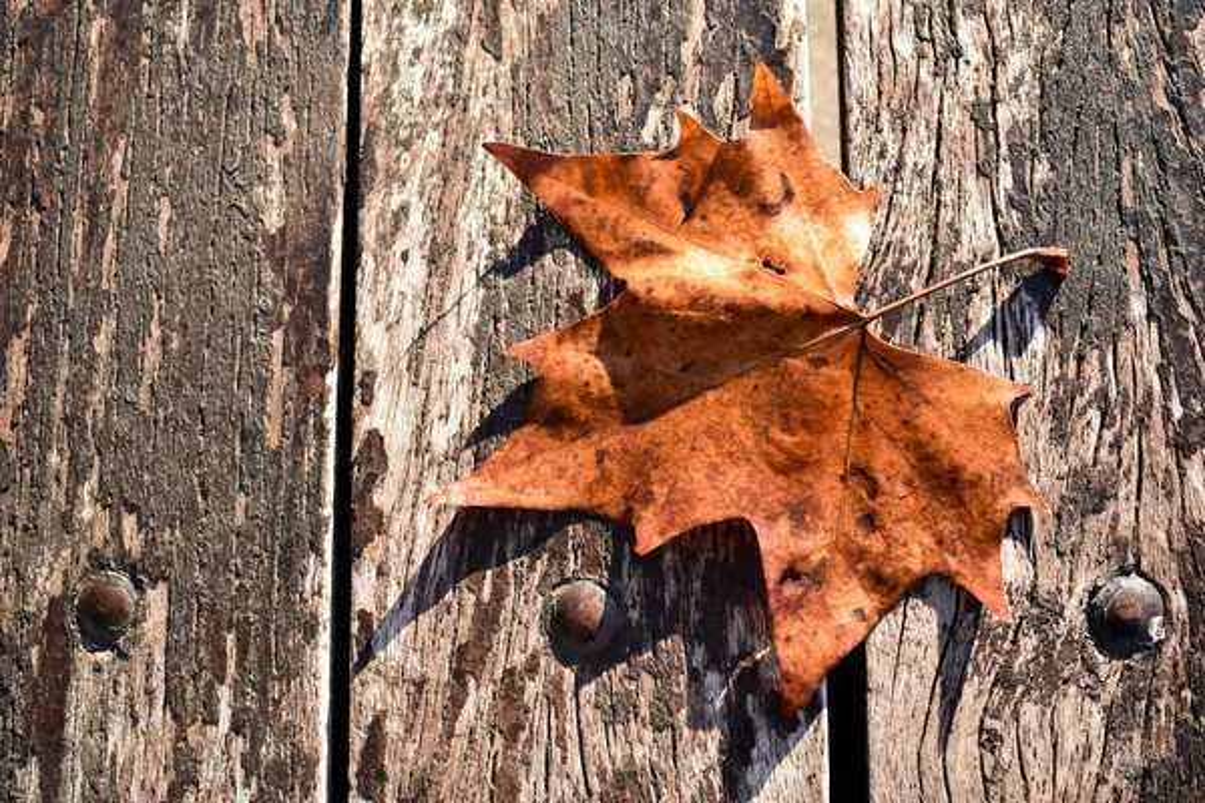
| the rusted screw seen at (x=1125, y=615) camera distance | 37.0 centimetres |
| the dry maple leaf seen at (x=756, y=390) / the leaf stem seen at (x=1029, y=253) distance | 7.6 centimetres |
| the dry maple leaf seen at (x=756, y=390) depth (from camera) | 36.3 centimetres |
| the leaf stem z-depth | 36.9 centimetres |
| point (x=495, y=384) range from camera | 38.3 centimetres |
